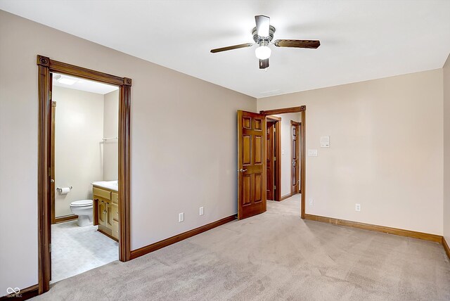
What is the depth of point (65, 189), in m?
4.16
